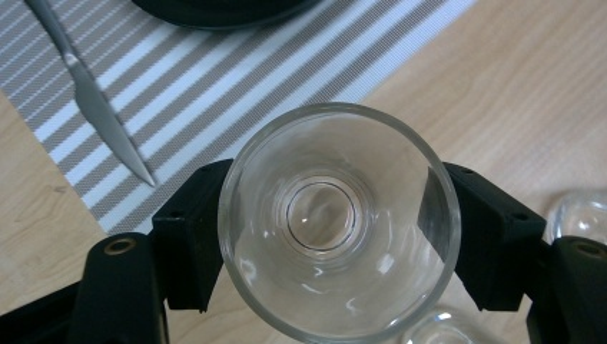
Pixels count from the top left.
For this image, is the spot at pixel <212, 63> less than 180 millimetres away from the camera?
No

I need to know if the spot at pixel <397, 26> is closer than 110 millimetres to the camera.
No

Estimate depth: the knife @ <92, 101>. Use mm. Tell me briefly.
It's 235 millimetres away.

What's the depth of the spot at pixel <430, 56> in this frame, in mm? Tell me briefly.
219 millimetres, roughly.

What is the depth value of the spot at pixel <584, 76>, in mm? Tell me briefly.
Its depth is about 209 millimetres.

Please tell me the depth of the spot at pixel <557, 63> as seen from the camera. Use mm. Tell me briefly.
Roughly 211 millimetres from the viewpoint.

